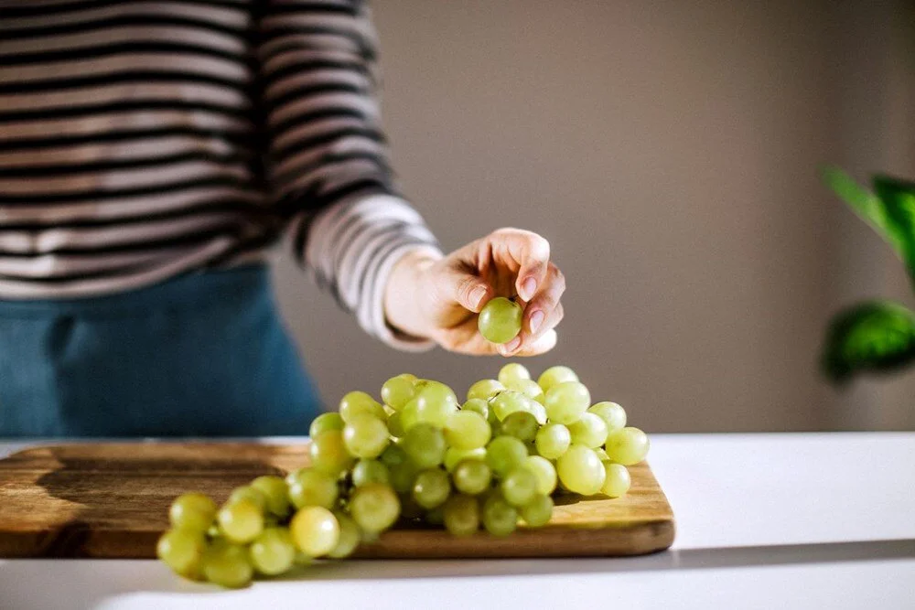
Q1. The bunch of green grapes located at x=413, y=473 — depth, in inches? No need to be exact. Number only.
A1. 21

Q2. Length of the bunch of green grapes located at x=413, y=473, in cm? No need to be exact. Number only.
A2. 24

